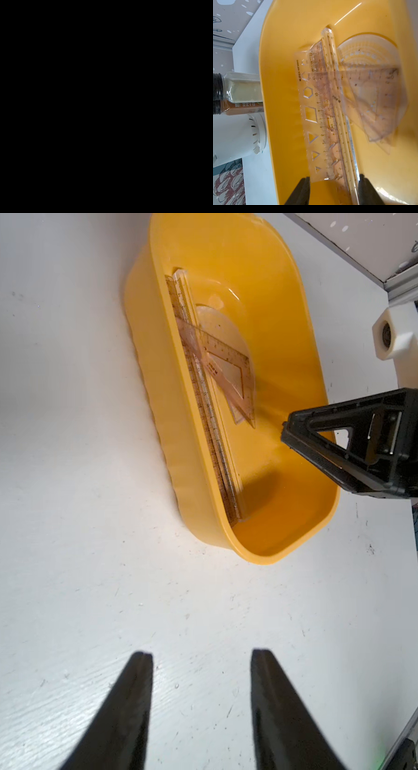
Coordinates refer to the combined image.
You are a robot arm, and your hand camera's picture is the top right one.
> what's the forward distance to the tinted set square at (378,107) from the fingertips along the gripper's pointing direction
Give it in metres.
0.052 meters
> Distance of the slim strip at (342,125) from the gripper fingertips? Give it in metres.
0.072 meters
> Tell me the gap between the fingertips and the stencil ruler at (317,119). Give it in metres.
0.088 meters
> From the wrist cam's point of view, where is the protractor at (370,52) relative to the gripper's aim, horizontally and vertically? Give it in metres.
0.036 meters right; 0.077 meters up
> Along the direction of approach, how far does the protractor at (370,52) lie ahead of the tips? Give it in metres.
0.074 meters
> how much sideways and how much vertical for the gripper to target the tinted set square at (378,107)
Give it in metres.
0.043 meters right; 0.033 meters up
